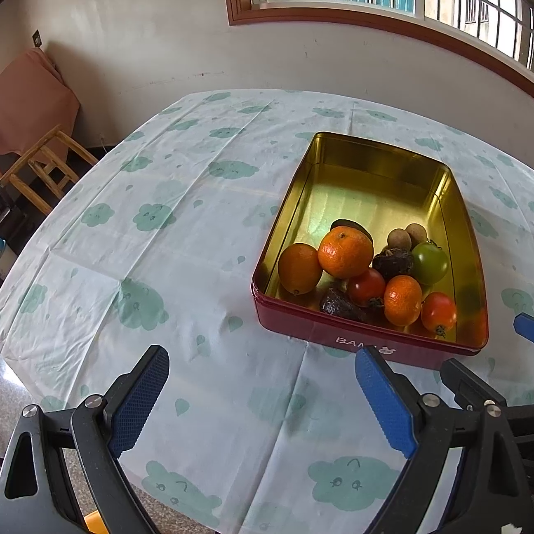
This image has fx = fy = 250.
### If the green tomato at (431, 261) and the large orange at (344, 250) got mixed up and traded places, where would the large orange at (344, 250) sit relative to the green tomato at (431, 261) afterward, right or left?
Right

### If the arm is centered on the large orange at (344, 250) and needs to be centered on the green tomato at (431, 261), does it move right or left in the camera view?
Right

